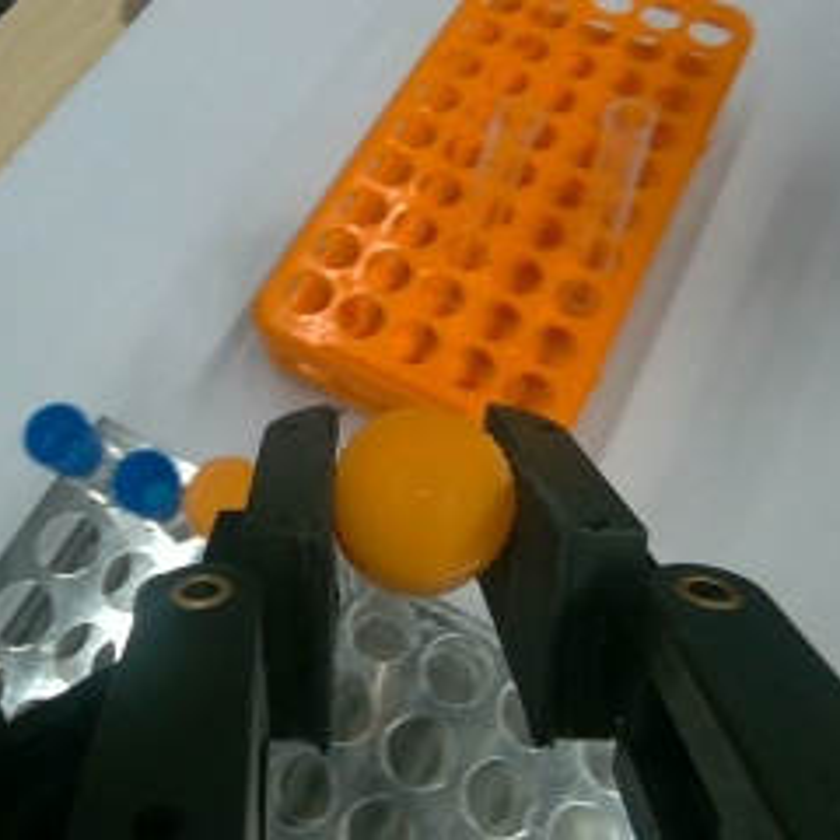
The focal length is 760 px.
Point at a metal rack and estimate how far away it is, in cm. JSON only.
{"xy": [421, 726], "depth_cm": 20.3}
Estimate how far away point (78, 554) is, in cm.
22.6
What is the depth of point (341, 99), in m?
0.389
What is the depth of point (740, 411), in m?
0.314
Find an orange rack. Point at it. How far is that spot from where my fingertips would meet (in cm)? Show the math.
Where the fingertips would meet: pixel (404, 470), depth ~ 11.4 cm
Orange rack: pixel (474, 225), depth ~ 29.8 cm
Ahead = object depth - fingertip depth = 29.8 - 11.4 = 18.4 cm
Right of the fingertips ~ 4.3 cm
Down from the fingertips ~ -8.4 cm
Straight-line distance = sqrt(ahead**2 + right**2 + down**2) = sqrt(18.4**2 + 4.3**2 + (-8.4)**2) = 20.7 cm
